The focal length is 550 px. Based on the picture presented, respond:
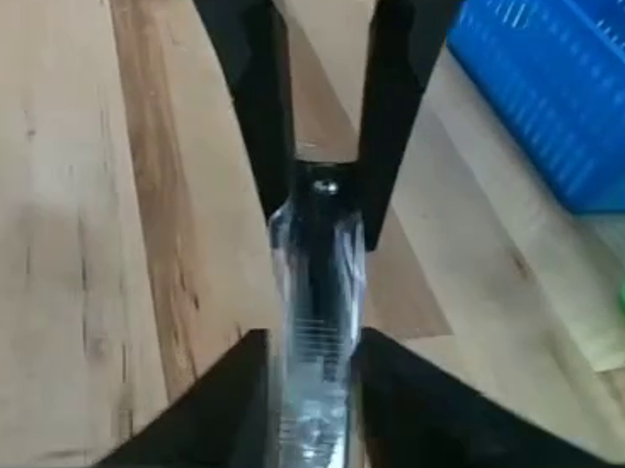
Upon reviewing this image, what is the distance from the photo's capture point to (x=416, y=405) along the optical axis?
0.074 m

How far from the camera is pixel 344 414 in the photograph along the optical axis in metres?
0.100

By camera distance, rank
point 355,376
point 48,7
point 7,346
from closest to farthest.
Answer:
point 355,376
point 7,346
point 48,7

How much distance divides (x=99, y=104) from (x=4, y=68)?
36 mm

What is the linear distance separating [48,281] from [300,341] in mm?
76

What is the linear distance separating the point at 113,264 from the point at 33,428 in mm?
49

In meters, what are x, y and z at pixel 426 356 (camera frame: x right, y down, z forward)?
(0.033, 0.036, 0.163)

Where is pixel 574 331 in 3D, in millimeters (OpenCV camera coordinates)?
(86, 32, 188)

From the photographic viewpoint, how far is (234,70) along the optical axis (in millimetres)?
111

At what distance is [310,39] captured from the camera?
0.258 meters

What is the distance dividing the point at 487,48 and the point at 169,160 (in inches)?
6.29

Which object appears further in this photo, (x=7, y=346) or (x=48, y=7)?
(x=48, y=7)

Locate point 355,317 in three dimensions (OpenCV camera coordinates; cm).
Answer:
(0.8, 1.7, 11.1)

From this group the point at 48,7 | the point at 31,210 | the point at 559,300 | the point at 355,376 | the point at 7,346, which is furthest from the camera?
the point at 48,7

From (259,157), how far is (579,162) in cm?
15.0

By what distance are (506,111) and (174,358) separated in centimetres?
18.8

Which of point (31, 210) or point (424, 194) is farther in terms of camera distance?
point (424, 194)

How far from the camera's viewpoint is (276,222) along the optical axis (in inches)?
4.75

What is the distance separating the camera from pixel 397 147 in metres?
0.116

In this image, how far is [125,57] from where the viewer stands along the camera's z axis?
0.691ft

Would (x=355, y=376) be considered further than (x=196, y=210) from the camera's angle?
No

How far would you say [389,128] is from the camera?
0.114 m

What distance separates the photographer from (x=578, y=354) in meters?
0.181
